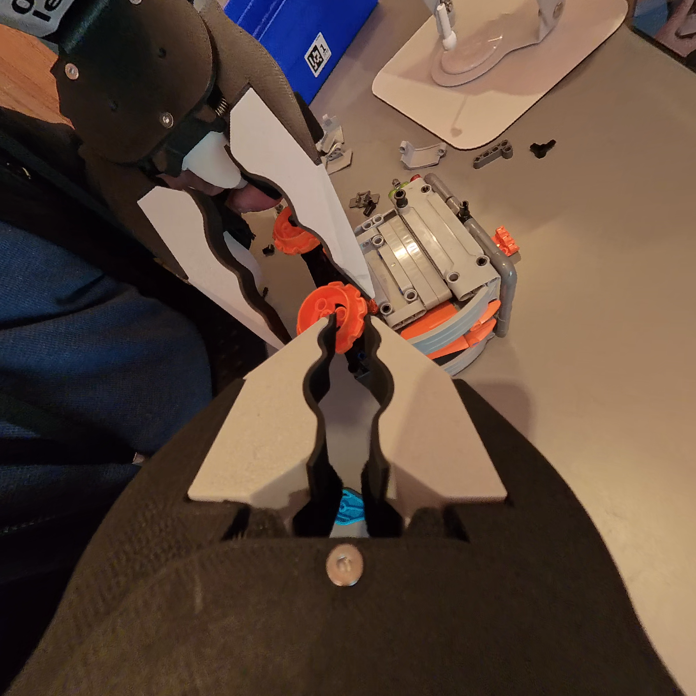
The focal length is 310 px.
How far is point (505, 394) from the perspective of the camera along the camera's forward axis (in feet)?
0.744

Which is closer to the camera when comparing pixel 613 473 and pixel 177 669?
pixel 177 669

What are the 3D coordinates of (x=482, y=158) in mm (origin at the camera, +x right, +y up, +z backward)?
(125, 175, -288)

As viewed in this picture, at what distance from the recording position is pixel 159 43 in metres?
0.126

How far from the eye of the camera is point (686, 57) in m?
0.226

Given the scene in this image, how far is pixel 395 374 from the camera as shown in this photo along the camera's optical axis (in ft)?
0.316

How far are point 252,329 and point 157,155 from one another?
0.088 m

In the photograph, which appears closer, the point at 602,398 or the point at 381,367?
the point at 381,367

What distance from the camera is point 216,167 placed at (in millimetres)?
163

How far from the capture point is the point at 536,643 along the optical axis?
0.042 m

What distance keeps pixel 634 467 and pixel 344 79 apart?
22.16 inches

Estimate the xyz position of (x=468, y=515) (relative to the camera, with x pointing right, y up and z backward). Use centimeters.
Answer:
(2.3, -3.2, -6.0)

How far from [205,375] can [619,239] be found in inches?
15.06

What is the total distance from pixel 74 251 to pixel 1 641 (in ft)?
0.840

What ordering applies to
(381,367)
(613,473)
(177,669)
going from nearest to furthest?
1. (177,669)
2. (381,367)
3. (613,473)

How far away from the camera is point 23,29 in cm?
11.7

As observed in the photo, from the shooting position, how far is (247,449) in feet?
0.238

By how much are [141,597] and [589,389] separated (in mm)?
244

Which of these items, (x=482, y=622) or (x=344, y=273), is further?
(x=344, y=273)

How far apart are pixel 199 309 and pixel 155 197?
30.5 cm

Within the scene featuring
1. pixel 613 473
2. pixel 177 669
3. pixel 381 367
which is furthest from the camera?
pixel 613 473

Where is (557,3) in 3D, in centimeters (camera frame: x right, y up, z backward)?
(18.4, 30.2, -27.3)

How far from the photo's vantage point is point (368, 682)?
0.039 metres
